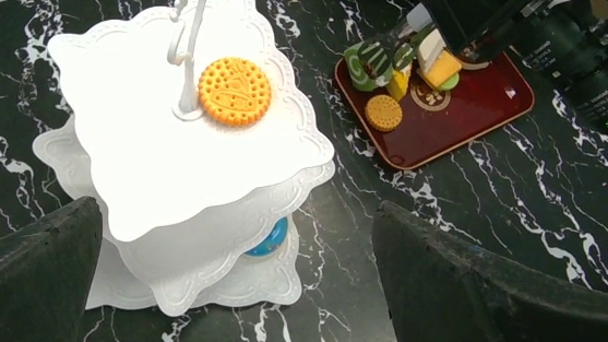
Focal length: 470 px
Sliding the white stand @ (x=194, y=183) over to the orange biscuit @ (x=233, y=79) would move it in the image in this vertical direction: up.
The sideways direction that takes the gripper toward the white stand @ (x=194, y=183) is left.
